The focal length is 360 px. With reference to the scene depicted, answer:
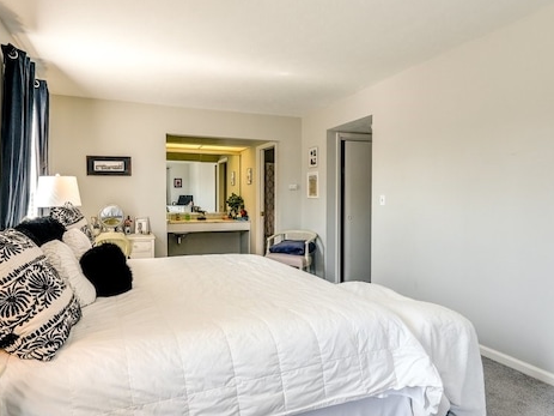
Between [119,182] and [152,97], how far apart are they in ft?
3.74

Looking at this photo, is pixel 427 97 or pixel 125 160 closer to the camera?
pixel 427 97

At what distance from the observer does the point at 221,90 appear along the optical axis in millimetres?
4017

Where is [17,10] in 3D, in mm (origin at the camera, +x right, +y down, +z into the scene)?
(-1674, -1272, 2178)

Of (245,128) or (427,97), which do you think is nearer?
(427,97)

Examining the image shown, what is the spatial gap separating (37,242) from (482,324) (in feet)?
9.97

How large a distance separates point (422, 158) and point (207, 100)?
8.42 ft

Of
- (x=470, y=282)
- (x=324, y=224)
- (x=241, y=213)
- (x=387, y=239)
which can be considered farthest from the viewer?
(x=241, y=213)

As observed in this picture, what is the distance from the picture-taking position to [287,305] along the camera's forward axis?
5.80 feet

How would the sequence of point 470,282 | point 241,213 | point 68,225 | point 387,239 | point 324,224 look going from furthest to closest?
point 241,213 → point 324,224 → point 387,239 → point 470,282 → point 68,225

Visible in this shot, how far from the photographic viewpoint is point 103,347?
127 cm

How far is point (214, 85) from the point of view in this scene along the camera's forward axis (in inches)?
151

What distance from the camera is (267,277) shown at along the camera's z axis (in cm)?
238

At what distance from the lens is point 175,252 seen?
6.05 metres

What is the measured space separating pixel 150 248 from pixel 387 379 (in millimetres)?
3299

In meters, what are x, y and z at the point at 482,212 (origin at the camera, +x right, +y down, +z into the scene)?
(1.53, 0.03, 2.86)

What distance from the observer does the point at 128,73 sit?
135 inches

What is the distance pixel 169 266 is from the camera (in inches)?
104

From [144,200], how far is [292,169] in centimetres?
219

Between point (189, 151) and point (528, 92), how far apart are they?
207 inches

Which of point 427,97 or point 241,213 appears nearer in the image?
point 427,97

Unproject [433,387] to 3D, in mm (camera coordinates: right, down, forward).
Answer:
(645, 743, 1604)

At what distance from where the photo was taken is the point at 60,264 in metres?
1.65
